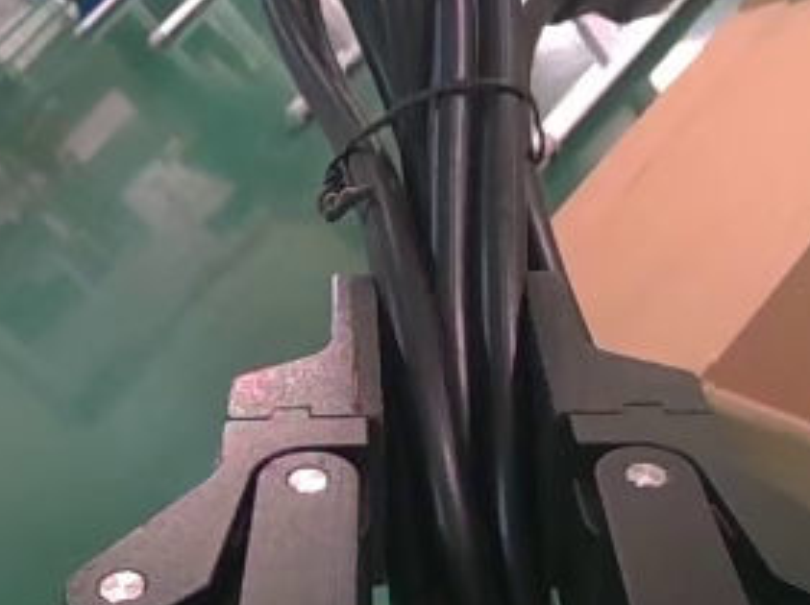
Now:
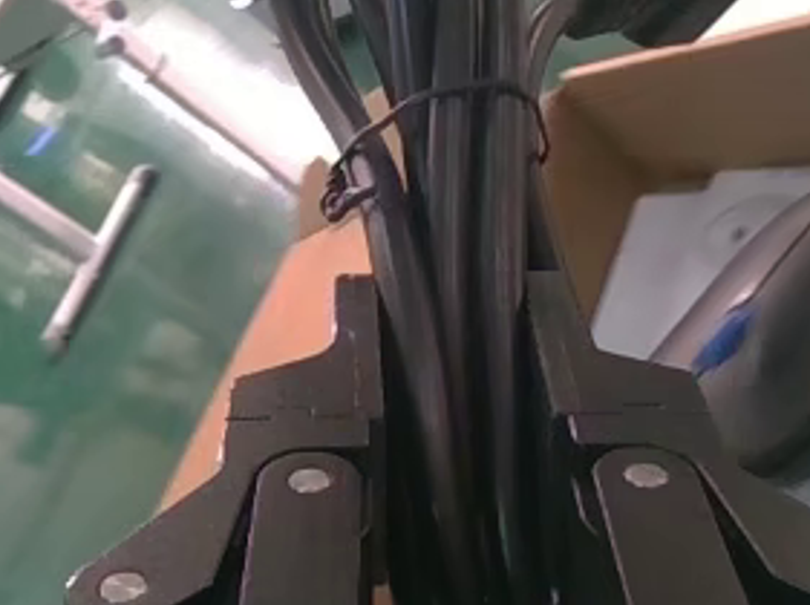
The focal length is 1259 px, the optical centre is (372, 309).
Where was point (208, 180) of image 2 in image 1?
hidden
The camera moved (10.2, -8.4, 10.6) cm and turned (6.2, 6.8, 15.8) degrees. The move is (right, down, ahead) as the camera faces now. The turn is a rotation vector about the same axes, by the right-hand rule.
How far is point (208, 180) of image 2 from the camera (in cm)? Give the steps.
Same point in image 1: hidden, so can't triangulate
Depth ~ 262.0 cm
